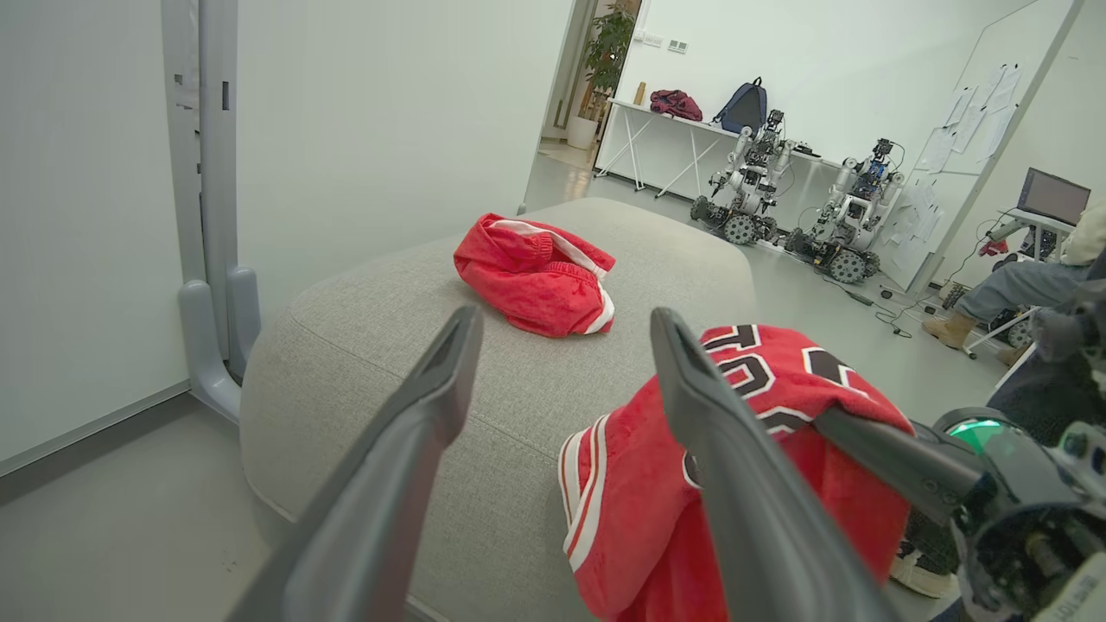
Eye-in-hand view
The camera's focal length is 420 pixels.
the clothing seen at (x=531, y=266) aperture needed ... 4.7 inches
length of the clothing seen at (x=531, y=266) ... 7.2 inches
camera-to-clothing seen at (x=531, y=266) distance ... 18.3 inches
